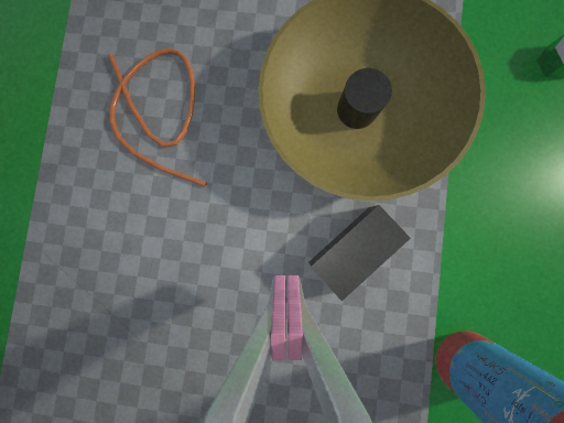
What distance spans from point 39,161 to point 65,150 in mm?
24

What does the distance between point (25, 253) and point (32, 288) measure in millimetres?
28

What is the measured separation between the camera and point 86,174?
7.63 inches

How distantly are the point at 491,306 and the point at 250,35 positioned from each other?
11.19 inches

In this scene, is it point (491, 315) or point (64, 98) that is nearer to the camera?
point (491, 315)

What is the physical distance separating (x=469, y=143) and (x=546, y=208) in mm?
95

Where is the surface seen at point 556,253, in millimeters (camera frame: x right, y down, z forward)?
(206, 32, 178)

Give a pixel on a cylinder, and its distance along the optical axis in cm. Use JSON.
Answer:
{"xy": [364, 98], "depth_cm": 16.0}

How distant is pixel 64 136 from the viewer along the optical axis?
0.20 m

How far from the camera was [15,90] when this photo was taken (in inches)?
7.92

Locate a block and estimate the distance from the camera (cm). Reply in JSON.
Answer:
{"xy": [358, 251], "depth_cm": 16.2}

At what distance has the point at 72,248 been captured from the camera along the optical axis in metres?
0.19

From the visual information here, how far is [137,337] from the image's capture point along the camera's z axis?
184 mm

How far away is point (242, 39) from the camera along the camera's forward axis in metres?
0.20

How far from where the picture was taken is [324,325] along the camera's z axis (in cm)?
18.0

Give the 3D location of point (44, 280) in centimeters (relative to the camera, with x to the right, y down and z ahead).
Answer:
(-18.9, 5.5, 18.9)

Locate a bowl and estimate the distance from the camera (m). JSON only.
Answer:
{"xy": [413, 115], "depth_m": 0.183}

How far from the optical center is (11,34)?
0.20 metres
